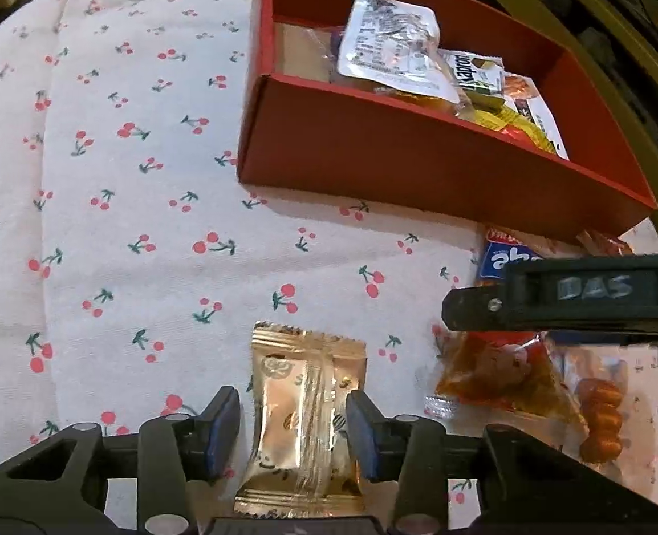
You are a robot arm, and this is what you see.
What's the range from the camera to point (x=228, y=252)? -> 7.5 inches.
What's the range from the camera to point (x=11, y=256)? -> 5.9 inches.
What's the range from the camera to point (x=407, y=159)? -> 8.0 inches.
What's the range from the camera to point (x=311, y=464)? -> 5.2 inches.
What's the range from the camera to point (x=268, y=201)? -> 8.3 inches.
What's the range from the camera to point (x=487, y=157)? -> 7.9 inches.
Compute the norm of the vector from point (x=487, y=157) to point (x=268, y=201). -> 4.4 inches.
